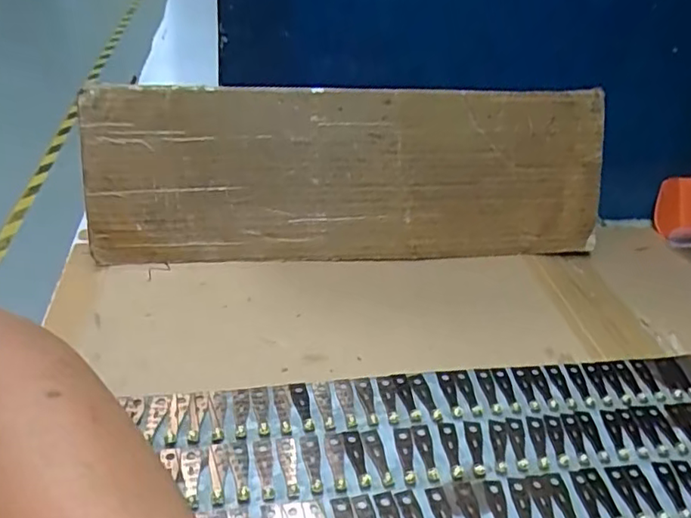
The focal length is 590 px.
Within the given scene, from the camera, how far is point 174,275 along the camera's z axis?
46.1cm

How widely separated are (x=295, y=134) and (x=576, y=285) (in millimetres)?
268

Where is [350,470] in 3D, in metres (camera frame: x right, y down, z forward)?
(0.003, 0.108, 0.301)

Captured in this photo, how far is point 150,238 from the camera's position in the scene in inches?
18.06

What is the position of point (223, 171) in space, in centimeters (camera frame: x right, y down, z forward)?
(-9.9, -7.1, 47.5)

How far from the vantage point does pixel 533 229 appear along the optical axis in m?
0.516

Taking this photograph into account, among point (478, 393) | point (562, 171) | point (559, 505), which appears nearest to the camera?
point (559, 505)

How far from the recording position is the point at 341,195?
1.588 feet

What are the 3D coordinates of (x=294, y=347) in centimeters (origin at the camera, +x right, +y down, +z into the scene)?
(-3.5, 6.1, 40.4)

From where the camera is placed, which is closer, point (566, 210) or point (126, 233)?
point (126, 233)

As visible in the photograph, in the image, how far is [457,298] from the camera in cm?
47.5

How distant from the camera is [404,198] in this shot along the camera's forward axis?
0.488 m

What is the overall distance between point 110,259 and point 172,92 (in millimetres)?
139

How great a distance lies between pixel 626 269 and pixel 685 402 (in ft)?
0.597

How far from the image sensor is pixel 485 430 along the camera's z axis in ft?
1.082

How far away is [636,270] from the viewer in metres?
0.519

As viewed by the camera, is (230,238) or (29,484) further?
(230,238)

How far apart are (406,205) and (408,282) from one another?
0.212 ft

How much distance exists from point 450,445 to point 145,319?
0.223 m

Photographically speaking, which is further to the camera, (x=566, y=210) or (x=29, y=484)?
(x=566, y=210)

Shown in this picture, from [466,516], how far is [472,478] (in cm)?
2.2

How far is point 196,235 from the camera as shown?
1.530 ft

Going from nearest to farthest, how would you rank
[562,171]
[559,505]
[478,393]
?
[559,505] → [478,393] → [562,171]
